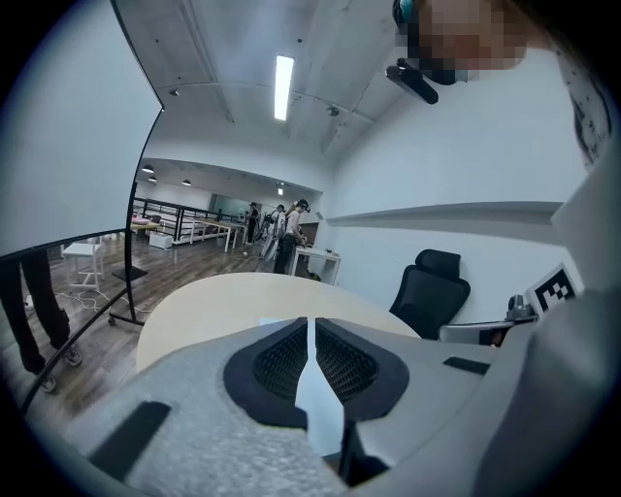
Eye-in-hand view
pixel x=196, y=193 depth (from camera) (metres) ... 4.13
the chair near x=433, y=286 depth value (metres) ... 0.80
true distance the chair near x=433, y=286 to pixel x=237, y=129 (metres) ... 4.58
pixel x=277, y=141 or pixel x=286, y=233 farther away ... pixel x=277, y=141
pixel x=251, y=138 camera distance (metres) ... 2.99
depth reading for pixel x=373, y=284 (metres) ... 1.60
measured depth of pixel x=237, y=129 (metres) ... 2.87
